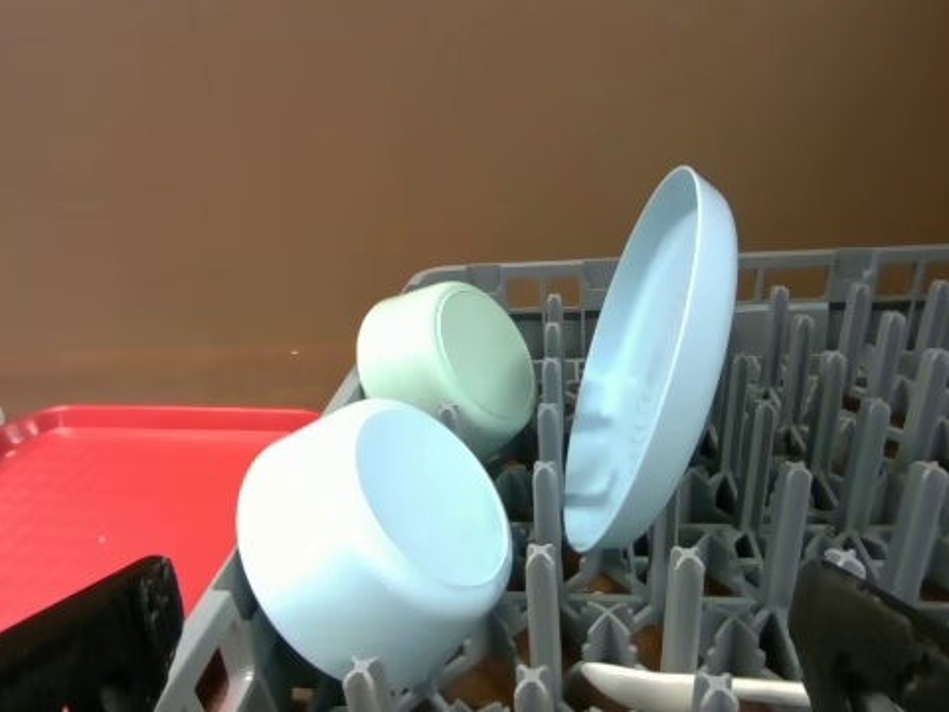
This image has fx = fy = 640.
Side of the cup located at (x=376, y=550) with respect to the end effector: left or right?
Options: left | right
left
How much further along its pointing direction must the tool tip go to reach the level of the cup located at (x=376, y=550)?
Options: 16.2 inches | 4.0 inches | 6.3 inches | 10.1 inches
4.0 inches
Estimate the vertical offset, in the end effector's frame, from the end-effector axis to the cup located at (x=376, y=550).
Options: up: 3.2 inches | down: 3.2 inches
down: 3.2 inches
